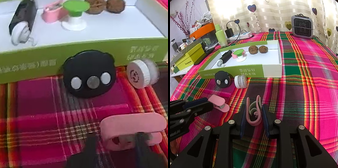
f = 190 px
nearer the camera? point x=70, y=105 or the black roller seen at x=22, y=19 In this photo, of point x=70, y=105 and the black roller seen at x=22, y=19, the one closer to the camera is point x=70, y=105.
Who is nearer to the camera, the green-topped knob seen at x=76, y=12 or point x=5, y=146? Weighing the green-topped knob seen at x=76, y=12 against point x=5, y=146 for camera distance, the nearer is point x=5, y=146.
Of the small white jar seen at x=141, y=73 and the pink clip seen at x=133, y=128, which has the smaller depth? Of the pink clip seen at x=133, y=128 and the small white jar seen at x=141, y=73, the one nearer the lens is the pink clip.
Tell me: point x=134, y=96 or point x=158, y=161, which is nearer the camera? Between point x=134, y=96 and point x=158, y=161, the lens is nearest to point x=158, y=161.
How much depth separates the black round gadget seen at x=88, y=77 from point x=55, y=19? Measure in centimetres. Compared with the black round gadget seen at x=88, y=77, point x=55, y=19 is farther from the lens by 8.4 cm.
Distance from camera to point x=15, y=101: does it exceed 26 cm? No.
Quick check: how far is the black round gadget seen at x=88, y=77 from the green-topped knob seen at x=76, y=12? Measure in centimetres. Going straight from the black round gadget seen at x=88, y=77 to the green-topped knob seen at x=76, y=12 covers 10.2 cm.
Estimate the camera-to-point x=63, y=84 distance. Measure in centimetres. The camera sees point x=63, y=84 at a depth of 17.3 cm.
